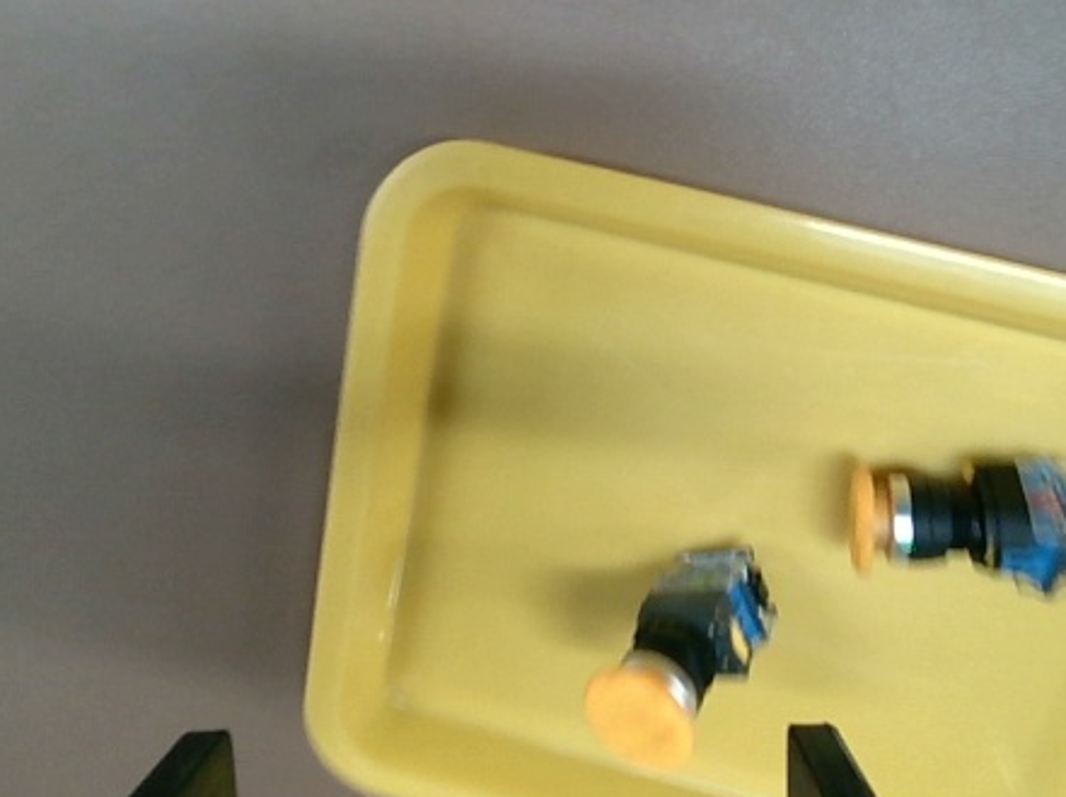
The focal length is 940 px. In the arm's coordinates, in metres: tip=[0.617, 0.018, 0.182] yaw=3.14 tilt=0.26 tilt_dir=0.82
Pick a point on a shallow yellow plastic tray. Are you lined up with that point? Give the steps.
Shallow yellow plastic tray: pixel (612, 373)
Where the gripper would land: (629, 412)
Error right in the image: about -0.006 m
Error up in the image: about 0.015 m
Image right, in the arm's axes = (cos(yaw), sin(yaw)) = (cos(3.14), sin(3.14)) = (-1.000, 0.002)
Image up, in the arm's axes = (-sin(yaw), cos(yaw)) = (-0.002, -1.000)
Move = error right * image right + error up * image up = -0.006 * (-1.000, 0.002) + 0.015 * (-0.002, -1.000) = (0.006, -0.015) m
Target = tip + move = (0.617, 0.018) + (0.006, -0.015) = (0.623, 0.003) m
Length of the move = sqrt(0.006^2 + (-0.015)^2) = 0.016 m
Lined up (within 0.02 m)? 0.016 < 0.02, so yes
